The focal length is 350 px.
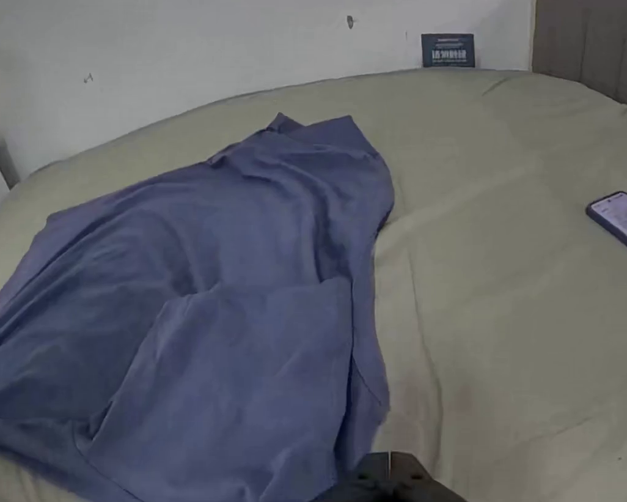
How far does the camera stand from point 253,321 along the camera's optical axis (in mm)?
240

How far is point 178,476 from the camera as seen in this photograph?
170mm

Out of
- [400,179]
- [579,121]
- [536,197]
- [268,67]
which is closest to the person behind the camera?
[536,197]

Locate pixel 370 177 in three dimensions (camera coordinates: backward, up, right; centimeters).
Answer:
(-37.8, 8.2, 6.0)

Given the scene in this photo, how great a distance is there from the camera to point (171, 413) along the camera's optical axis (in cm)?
19.9

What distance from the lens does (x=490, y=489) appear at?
0.133 metres

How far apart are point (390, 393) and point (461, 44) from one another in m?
1.165

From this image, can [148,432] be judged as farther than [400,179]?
No

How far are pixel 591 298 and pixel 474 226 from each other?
12.5cm

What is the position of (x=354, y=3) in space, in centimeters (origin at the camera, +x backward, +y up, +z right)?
(-92.9, 78.4, 8.1)

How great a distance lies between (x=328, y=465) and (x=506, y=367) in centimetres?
12.6

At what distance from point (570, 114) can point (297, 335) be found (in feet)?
1.926

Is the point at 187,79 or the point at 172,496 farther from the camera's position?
the point at 187,79

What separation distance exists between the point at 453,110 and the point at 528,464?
570mm

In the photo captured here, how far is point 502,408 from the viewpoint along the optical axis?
6.54 inches

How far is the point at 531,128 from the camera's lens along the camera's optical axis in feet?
1.454

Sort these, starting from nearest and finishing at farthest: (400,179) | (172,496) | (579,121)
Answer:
(172,496), (400,179), (579,121)

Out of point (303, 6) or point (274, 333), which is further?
point (303, 6)

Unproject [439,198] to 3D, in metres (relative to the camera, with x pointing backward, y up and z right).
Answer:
(-0.339, 0.057, 0.127)

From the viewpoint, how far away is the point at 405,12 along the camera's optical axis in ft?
3.042

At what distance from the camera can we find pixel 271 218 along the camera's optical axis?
335mm

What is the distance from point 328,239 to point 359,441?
181 millimetres

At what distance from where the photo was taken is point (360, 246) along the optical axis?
0.296m
